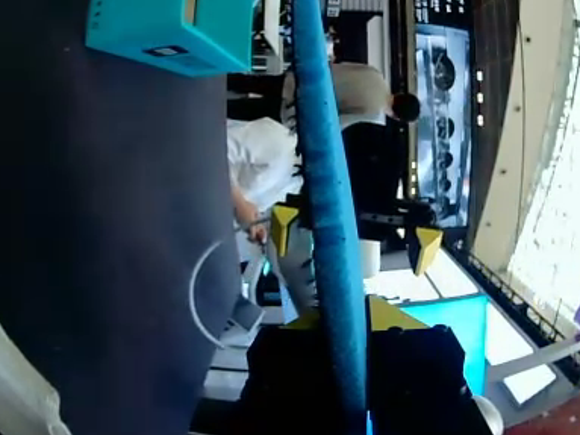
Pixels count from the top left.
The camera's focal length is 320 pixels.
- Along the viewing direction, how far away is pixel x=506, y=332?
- 2930 mm
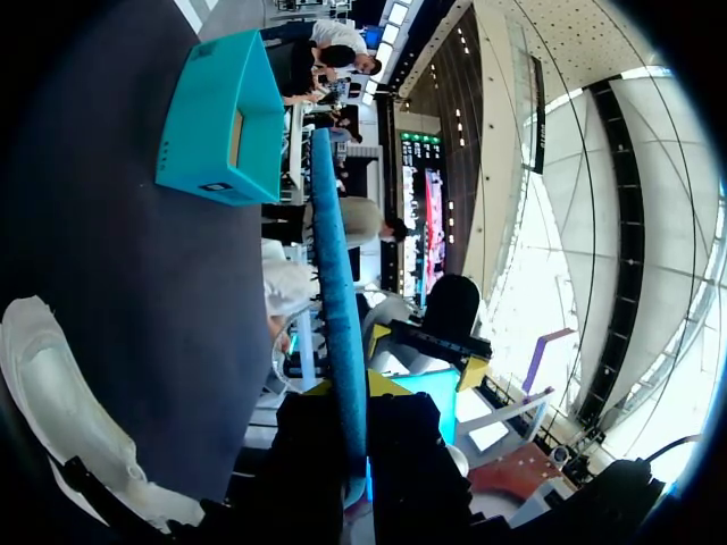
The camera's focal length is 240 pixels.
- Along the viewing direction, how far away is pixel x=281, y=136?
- 577 mm
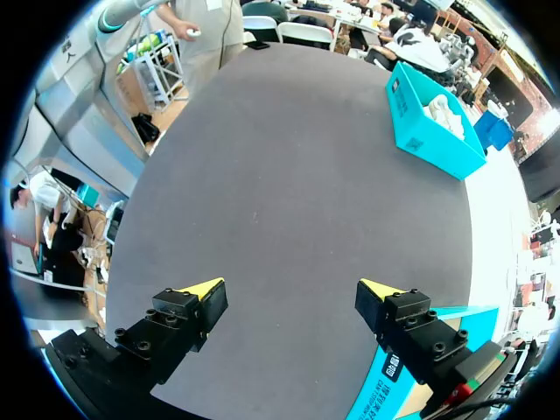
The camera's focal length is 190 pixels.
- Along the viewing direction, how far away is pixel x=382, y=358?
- 253 mm
